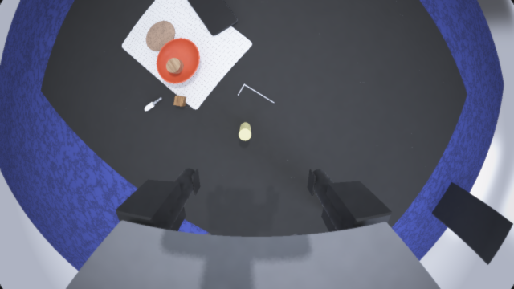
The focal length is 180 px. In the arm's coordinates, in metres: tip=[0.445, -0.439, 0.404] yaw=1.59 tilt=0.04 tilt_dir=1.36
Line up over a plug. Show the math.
Plug: at (152, 104)
Going straight down, the gripper lands at: (249, 120)
Error right in the picture ~ -0.246 m
Error up in the picture ~ 0.047 m
Picture right, in the arm's axes = (cos(yaw), sin(yaw)) = (cos(1.59), sin(1.59)) = (-0.019, 1.000)
Picture up, in the arm's axes = (-sin(yaw), cos(yaw)) = (-1.000, -0.019)
Move = error right * picture right + error up * picture up = -0.246 * (-0.019, 1.000) + 0.047 * (-1.000, -0.019) = (-0.042, -0.247) m
Goal = tip + move = (0.445, -0.439) + (-0.042, -0.247) = (0.403, -0.686) m
Length of the move = sqrt((-0.042)**2 + (-0.247)**2) = 0.251 m
Lined up already (within 0.02 m)? 0.251 >= 0.02, so no
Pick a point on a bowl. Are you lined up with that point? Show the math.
Bowl: at (181, 53)
Going straight down, the gripper lands at: (249, 120)
Error right in the picture ~ -0.166 m
Error up in the picture ~ 0.169 m
Picture right, in the arm's axes = (cos(yaw), sin(yaw)) = (cos(1.59), sin(1.59)) = (-0.019, 1.000)
Picture up, in the arm's axes = (-sin(yaw), cos(yaw)) = (-1.000, -0.019)
Move = error right * picture right + error up * picture up = -0.166 * (-0.019, 1.000) + 0.169 * (-1.000, -0.019) = (-0.166, -0.169) m
Goal = tip + move = (0.445, -0.439) + (-0.166, -0.169) = (0.279, -0.608) m
Length of the move = sqrt((-0.166)**2 + (-0.169)**2) = 0.237 m
Lined up (within 0.02 m)? 0.237 >= 0.02, so no
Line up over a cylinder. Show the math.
Cylinder: at (245, 132)
Going straight down, the gripper lands at: (249, 120)
Error right in the picture ~ -0.008 m
Error up in the picture ~ -0.011 m
Picture right, in the arm's axes = (cos(yaw), sin(yaw)) = (cos(1.59), sin(1.59)) = (-0.019, 1.000)
Picture up, in the arm's axes = (-sin(yaw), cos(yaw)) = (-1.000, -0.019)
Move = error right * picture right + error up * picture up = -0.008 * (-0.019, 1.000) + (-0.011) * (-1.000, -0.019) = (0.011, -0.008) m
Goal = tip + move = (0.445, -0.439) + (0.011, -0.008) = (0.456, -0.447) m
Length of the move = sqrt(0.011**2 + (-0.008)**2) = 0.014 m
Lined up already (within 0.02 m)? 0.014 < 0.02, so yes
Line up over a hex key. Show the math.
Hex key: at (254, 91)
Going straight down, the gripper lands at: (249, 120)
Error right in the picture ~ 0.010 m
Error up in the picture ~ 0.071 m
Picture right, in the arm's axes = (cos(yaw), sin(yaw)) = (cos(1.59), sin(1.59)) = (-0.019, 1.000)
Picture up, in the arm's axes = (-sin(yaw), cos(yaw)) = (-1.000, -0.019)
Move = error right * picture right + error up * picture up = 0.010 * (-0.019, 1.000) + 0.071 * (-1.000, -0.019) = (-0.071, 0.009) m
Goal = tip + move = (0.445, -0.439) + (-0.071, 0.009) = (0.374, -0.430) m
Length of the move = sqrt((-0.071)**2 + 0.009**2) = 0.072 m
Lined up already (within 0.02 m)? 0.072 >= 0.02, so no
